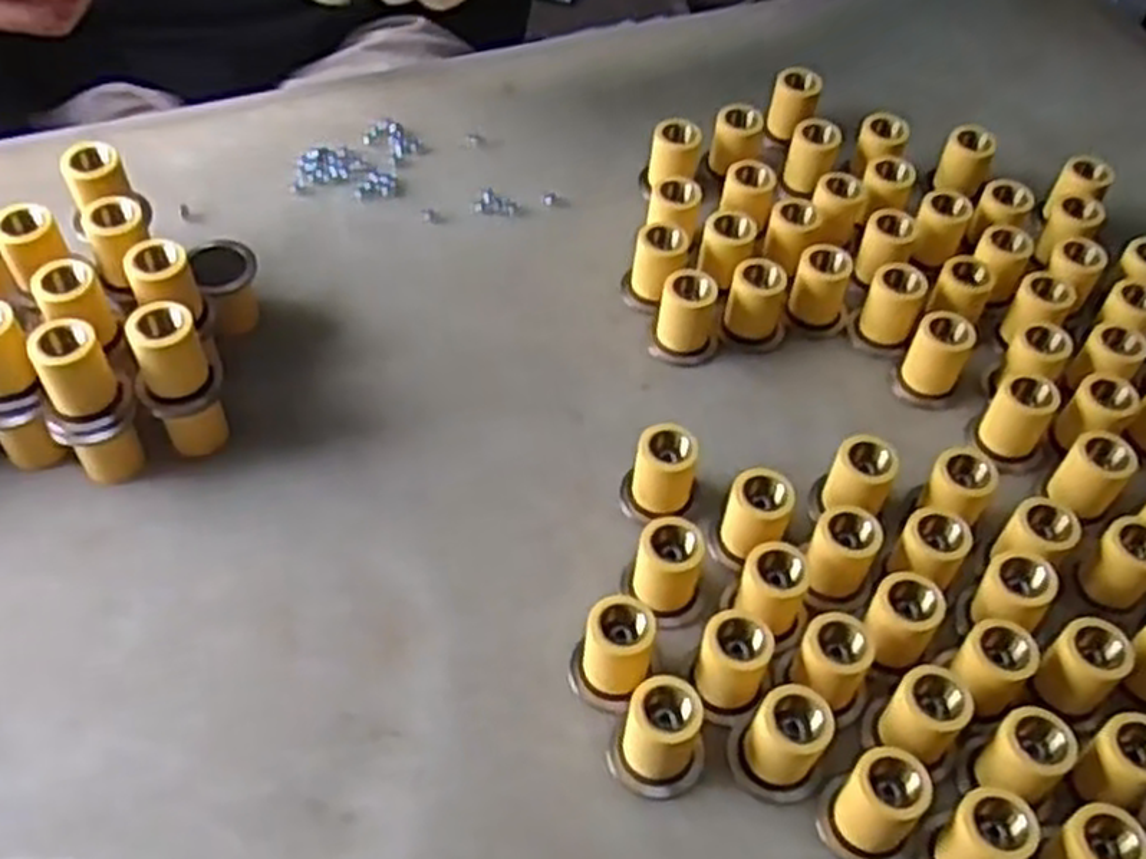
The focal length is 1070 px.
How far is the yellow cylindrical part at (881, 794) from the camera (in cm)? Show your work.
Opposite edges: (914, 756), (849, 849)
True span ≈ 3.4 cm
Span in the image = √((914 − 849)² + (849 − 756)²) = 113 px
Depth = focal length × true span ÷ span in the image = 1070 × 3.4 ÷ 113 = 32.2 cm
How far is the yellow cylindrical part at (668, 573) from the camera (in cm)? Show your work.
Opposite edges: (668, 517), (668, 617)
True span ≈ 3.5 cm
Span in the image = 617 − 517 = 100 px
Depth = focal length × true span ÷ span in the image = 1070 × 3.5 ÷ 100 = 37.5 cm
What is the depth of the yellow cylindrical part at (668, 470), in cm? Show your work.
Opposite edges: (663, 423), (663, 516)
True span ≈ 3.5 cm
Span in the image = 516 − 423 = 93 px
Depth = focal length × true span ÷ span in the image = 1070 × 3.5 ÷ 93 = 40.3 cm
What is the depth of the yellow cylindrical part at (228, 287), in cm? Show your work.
Opposite edges: (214, 240), (247, 333)
True span ≈ 4.1 cm
Span in the image = √((247 − 214)² + (333 − 240)²) = 99 px
Depth = focal length × true span ÷ span in the image = 1070 × 4.1 ÷ 99 = 44.3 cm
